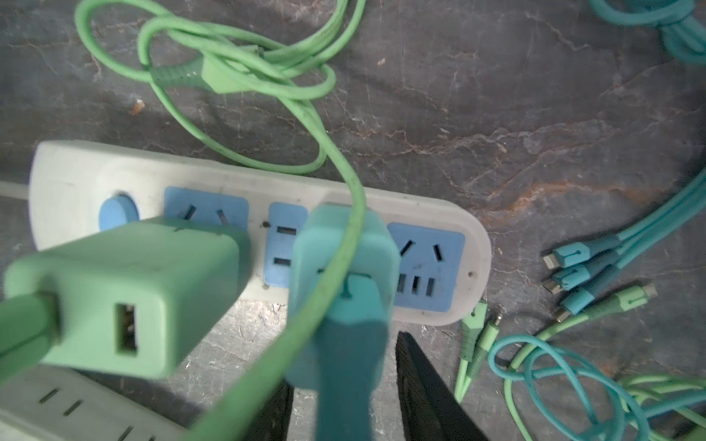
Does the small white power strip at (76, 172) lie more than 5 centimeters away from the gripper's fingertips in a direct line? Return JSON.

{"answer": true}

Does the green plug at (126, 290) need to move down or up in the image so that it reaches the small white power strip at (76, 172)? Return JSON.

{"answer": "up"}

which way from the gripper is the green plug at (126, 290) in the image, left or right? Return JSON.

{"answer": "left"}

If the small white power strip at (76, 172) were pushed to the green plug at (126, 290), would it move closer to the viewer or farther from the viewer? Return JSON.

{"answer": "closer"}

